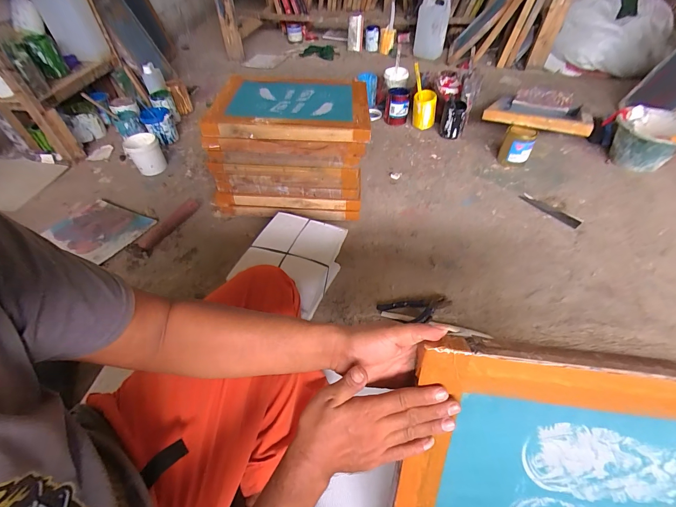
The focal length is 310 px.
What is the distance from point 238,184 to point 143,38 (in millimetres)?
1219

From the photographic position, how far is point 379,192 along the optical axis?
44.83 inches

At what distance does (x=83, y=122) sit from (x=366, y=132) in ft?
3.878

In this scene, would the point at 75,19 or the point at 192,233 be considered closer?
the point at 192,233

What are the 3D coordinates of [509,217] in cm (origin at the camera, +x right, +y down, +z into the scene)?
(56.6, -11.9, 103.6)

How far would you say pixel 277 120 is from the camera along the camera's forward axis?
0.839m

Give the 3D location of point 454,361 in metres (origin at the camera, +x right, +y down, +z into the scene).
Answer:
(0.124, 0.115, 0.334)

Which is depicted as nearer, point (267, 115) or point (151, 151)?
point (267, 115)

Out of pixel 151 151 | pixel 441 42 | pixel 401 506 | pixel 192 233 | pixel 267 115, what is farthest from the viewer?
pixel 441 42

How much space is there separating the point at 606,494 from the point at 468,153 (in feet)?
3.782

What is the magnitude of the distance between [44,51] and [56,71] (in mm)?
64

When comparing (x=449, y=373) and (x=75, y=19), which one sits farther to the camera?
(x=75, y=19)

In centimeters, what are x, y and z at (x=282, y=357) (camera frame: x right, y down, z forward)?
(-6.8, 12.7, 38.1)

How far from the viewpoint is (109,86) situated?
130.3cm

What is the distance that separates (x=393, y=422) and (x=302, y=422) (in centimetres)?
10.1

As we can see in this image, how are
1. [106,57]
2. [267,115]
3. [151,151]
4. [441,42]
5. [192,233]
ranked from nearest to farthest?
[267,115] < [192,233] < [151,151] < [106,57] < [441,42]

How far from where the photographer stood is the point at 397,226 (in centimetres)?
103.9

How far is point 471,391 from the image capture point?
1.129ft

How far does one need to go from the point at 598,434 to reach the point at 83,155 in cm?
162.5

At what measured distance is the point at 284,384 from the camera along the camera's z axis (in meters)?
0.536

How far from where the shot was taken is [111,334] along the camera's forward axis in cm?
32.2

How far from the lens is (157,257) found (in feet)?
3.060

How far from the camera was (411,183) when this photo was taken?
45.97 inches
